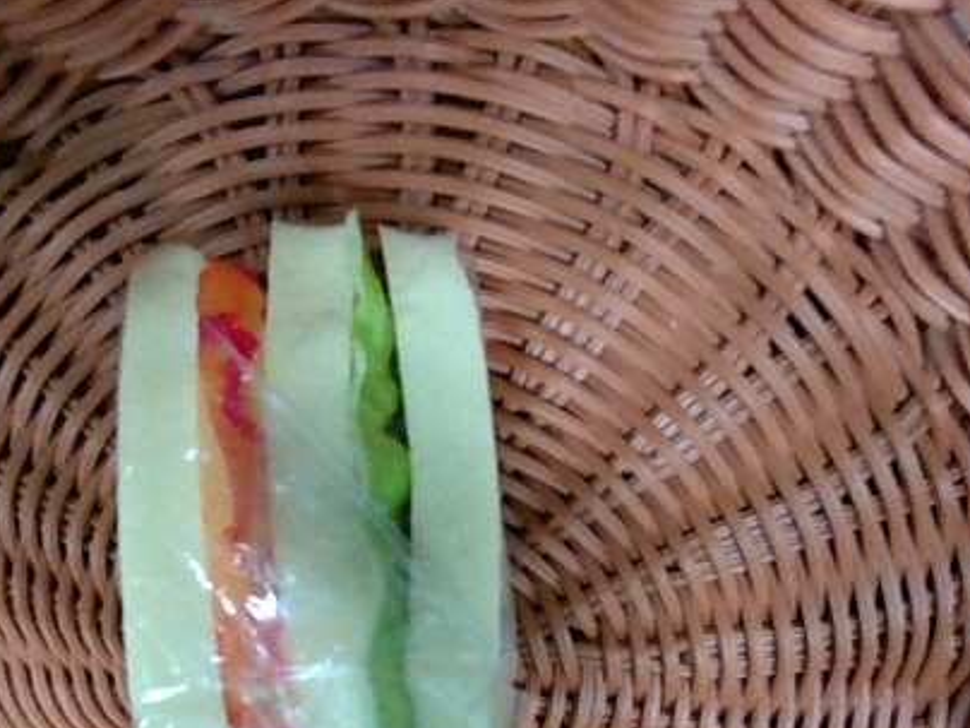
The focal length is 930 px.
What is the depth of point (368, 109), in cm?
14.1
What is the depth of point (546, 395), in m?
0.157
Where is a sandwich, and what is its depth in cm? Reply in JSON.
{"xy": [310, 630], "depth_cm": 11.3}
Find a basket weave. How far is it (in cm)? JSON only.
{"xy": [817, 510], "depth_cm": 16.0}
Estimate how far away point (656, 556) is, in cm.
16.6
